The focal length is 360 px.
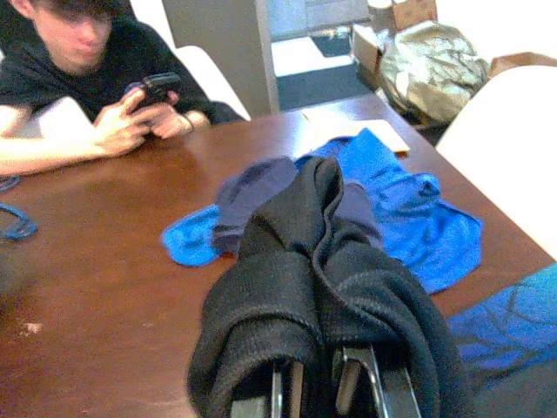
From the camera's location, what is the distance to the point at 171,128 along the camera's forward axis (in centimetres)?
73.8

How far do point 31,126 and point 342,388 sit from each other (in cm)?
94.0

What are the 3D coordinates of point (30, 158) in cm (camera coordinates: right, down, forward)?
(-48.5, -9.5, 68.4)

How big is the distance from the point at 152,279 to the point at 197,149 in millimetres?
325

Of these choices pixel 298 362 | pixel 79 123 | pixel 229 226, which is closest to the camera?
pixel 298 362

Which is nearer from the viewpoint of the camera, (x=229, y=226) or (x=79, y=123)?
(x=229, y=226)

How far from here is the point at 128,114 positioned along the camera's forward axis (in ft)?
2.200

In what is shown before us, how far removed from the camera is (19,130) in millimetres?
769

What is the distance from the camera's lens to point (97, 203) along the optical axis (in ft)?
1.959

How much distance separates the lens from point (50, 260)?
0.496m

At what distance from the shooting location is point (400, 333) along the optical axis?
0.226 feet

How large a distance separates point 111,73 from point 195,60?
1.130 feet

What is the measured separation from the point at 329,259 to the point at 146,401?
1.046 ft

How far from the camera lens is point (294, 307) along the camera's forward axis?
0.228 feet

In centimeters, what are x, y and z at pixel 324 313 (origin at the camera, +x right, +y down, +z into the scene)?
(0.9, 2.2, 7.2)

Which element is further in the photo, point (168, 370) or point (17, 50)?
point (17, 50)

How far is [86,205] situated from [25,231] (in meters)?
0.094

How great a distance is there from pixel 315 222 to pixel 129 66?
925 mm

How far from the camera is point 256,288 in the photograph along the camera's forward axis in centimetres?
7.6

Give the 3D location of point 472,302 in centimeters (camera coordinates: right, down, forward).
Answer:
(18.9, 9.4, 34.8)

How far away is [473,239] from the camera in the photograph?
0.397 m

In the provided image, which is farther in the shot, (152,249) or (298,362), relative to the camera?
(152,249)

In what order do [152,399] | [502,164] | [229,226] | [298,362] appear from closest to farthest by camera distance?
1. [298,362]
2. [152,399]
3. [229,226]
4. [502,164]
